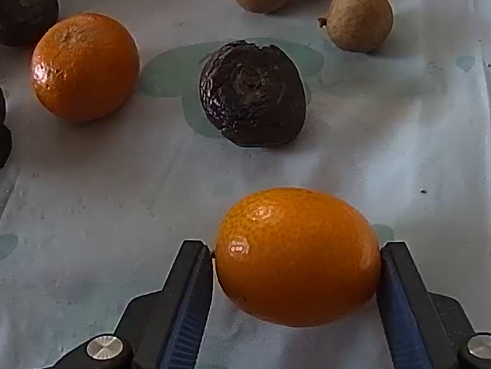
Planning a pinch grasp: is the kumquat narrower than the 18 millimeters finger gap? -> no
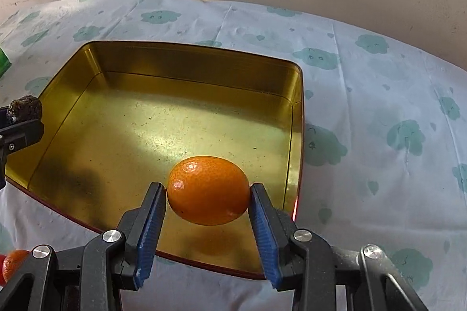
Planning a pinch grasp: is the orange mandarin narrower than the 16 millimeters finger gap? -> no
